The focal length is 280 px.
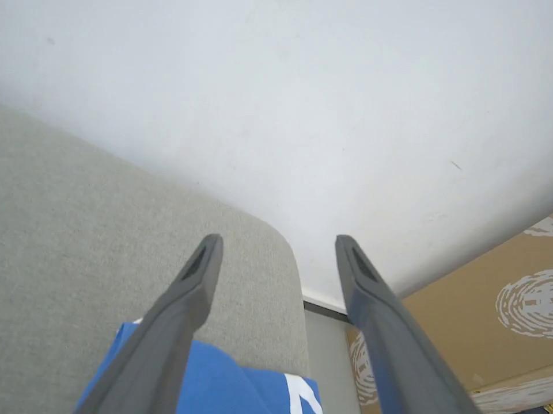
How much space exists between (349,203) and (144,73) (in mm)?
436

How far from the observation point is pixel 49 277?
0.231 m

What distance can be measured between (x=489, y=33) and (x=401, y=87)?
13.2cm

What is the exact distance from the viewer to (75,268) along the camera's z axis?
0.810ft

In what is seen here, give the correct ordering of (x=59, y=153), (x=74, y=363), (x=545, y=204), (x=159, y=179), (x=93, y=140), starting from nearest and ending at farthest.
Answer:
(x=74, y=363) < (x=59, y=153) < (x=159, y=179) < (x=93, y=140) < (x=545, y=204)

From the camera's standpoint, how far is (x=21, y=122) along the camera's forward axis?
325mm

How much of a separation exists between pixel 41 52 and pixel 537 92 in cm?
75.9

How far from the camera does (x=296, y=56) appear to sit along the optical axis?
404mm

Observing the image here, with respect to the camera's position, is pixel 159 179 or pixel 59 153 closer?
pixel 59 153

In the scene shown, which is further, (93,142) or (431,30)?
(93,142)

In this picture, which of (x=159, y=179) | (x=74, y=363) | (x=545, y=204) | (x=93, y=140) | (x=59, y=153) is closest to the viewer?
(x=74, y=363)

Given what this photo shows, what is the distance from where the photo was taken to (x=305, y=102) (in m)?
0.450

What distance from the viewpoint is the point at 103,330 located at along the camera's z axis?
0.228 meters

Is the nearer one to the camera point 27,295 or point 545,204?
point 27,295

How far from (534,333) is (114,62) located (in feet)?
2.719

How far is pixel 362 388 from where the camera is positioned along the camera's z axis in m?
0.744

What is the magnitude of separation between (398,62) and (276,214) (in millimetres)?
359

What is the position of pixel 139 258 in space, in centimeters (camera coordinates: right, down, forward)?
(-13.9, 5.2, 28.8)

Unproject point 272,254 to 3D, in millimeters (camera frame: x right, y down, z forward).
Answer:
(-7, 70, 421)

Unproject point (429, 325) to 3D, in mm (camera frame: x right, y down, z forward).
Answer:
(360, 280, 661)

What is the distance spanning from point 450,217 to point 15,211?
2.387 ft

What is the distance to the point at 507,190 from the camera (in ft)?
1.884

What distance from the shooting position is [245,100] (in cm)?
44.9
